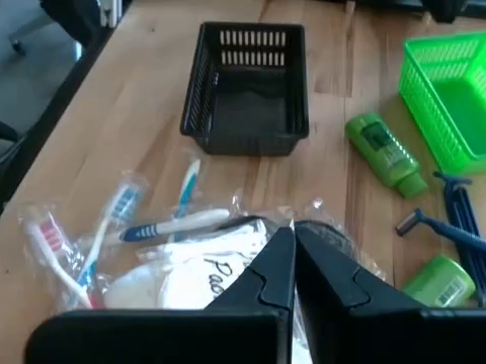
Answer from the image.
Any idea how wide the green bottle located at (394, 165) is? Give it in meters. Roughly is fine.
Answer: That'd be about 0.03m.
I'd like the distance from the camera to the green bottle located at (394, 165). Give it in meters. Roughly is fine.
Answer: 0.30m.
